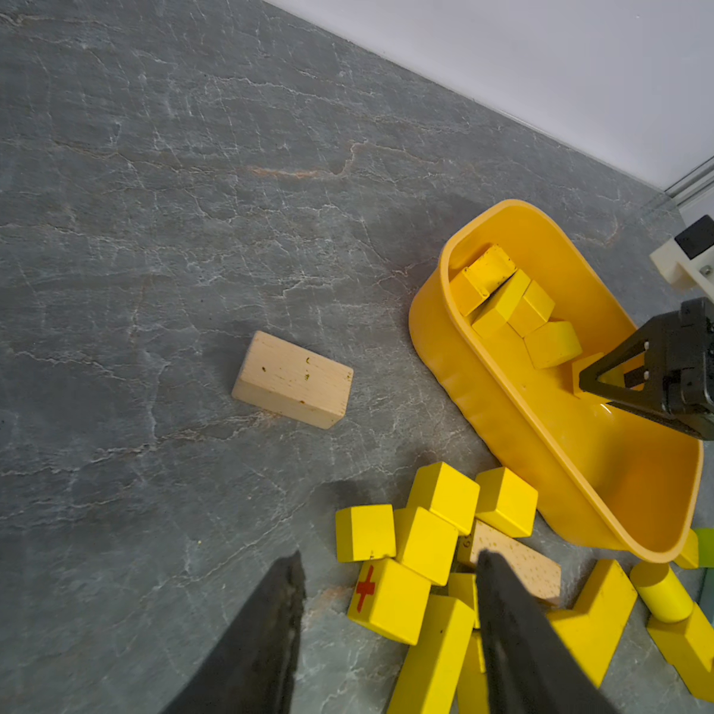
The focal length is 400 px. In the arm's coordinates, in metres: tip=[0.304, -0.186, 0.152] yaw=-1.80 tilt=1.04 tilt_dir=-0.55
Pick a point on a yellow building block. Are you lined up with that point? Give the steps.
Yellow building block: pixel (388, 601)
Spot straight below the gripper: (252, 578)
Offset right in the image ≈ 0.062 m
Offset up in the image ≈ -0.009 m
Image right, in the arm's axes = (cos(yaw), sin(yaw)) = (cos(-1.80), sin(-1.80)) = (-0.227, -0.974)
Image up, in the arm's axes = (-sin(yaw), cos(yaw)) = (0.974, -0.227)
Move = offset right · image right + offset up · image up = 0.062 · (-0.227, -0.974) + (-0.009) · (0.974, -0.227) = (-0.023, -0.058) m
New position = tip + move = (0.304, -0.186) + (-0.023, -0.058) = (0.281, -0.244) m
Distance to move = √((-0.023)² + (-0.058)²) = 0.062 m
Lined up (within 0.02 m)? 0.062 ≥ 0.02, so no
